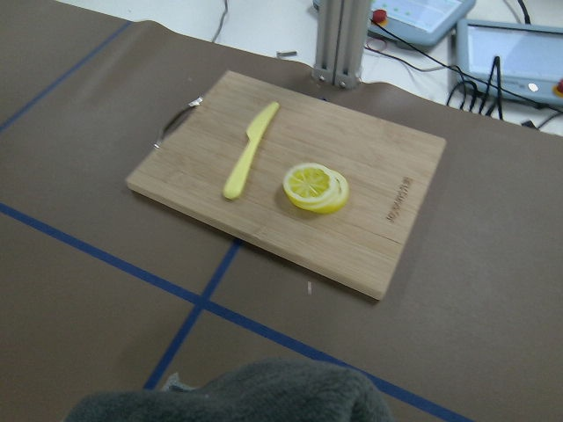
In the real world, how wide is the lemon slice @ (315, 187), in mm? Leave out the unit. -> 74
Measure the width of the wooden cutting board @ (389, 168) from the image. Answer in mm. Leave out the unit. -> 319
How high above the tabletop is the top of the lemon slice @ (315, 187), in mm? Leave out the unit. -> 34
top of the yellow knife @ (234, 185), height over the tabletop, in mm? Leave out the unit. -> 22
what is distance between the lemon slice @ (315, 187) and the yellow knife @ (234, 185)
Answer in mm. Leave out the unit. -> 94
